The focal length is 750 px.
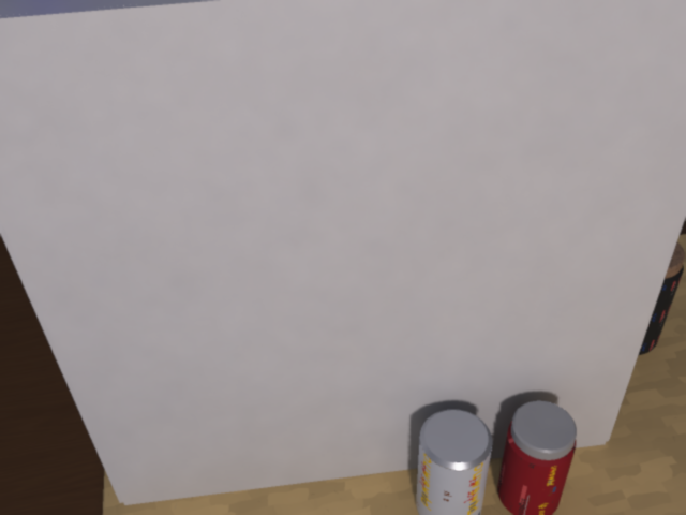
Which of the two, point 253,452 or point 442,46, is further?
point 253,452

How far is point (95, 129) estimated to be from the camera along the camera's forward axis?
48.7cm

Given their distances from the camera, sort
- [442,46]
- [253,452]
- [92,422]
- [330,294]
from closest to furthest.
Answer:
1. [442,46]
2. [330,294]
3. [92,422]
4. [253,452]

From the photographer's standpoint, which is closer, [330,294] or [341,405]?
[330,294]

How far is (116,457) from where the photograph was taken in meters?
0.72

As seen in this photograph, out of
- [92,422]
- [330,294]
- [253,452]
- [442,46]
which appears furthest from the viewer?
[253,452]

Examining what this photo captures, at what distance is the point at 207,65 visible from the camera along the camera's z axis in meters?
0.47

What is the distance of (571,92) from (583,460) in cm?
44.8

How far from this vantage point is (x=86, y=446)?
1.57 m

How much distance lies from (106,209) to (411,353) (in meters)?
0.30

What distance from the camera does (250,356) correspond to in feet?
2.13

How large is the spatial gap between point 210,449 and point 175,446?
0.112 ft

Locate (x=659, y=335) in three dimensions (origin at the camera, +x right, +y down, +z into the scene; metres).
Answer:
(0.379, 0.093, 0.892)

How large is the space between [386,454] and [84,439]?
1.02 metres

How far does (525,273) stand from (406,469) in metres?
0.29

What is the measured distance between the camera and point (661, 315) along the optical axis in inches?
33.74

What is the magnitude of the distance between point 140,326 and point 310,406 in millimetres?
185

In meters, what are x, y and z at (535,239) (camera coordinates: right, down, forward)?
(0.155, -0.014, 0.599)

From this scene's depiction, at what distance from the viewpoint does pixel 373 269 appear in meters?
0.60

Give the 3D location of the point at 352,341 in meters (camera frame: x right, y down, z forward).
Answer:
(0.008, 0.074, 0.653)

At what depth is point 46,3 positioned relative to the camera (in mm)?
447

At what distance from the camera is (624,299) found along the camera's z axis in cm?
66.0

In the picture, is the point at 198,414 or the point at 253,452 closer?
the point at 198,414
